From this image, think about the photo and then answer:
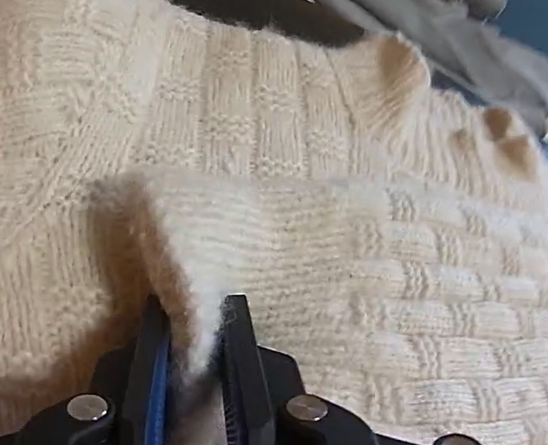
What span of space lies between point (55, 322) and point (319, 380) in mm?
80

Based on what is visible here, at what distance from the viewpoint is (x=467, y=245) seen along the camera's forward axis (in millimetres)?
208

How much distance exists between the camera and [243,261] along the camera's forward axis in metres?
0.147

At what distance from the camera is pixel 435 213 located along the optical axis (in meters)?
0.208

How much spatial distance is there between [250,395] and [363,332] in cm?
8.2

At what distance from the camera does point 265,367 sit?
100mm

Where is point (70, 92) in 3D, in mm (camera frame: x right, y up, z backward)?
(-68, 43, -154)

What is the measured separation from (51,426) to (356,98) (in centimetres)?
19.1

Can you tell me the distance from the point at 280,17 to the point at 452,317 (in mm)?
200

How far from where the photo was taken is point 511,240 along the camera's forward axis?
227 mm

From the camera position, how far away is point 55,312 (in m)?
0.127

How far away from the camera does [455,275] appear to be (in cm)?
19.5

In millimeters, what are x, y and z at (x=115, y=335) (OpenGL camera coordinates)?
(-43, -32, -130)

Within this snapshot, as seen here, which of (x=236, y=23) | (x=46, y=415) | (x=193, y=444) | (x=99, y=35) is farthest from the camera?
(x=236, y=23)

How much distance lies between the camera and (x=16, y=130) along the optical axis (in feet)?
0.472

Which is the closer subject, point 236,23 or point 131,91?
point 131,91

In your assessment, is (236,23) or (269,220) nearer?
(269,220)

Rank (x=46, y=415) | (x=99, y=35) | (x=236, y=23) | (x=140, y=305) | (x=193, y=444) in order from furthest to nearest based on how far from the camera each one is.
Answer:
(x=236, y=23) > (x=99, y=35) > (x=140, y=305) > (x=193, y=444) > (x=46, y=415)

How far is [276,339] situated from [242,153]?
7.3cm

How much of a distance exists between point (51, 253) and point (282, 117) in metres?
0.109

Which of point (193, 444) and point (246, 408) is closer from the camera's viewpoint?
point (246, 408)

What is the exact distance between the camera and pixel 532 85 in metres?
0.665

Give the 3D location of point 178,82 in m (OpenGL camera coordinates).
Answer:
(-0.038, 0.056, -0.191)
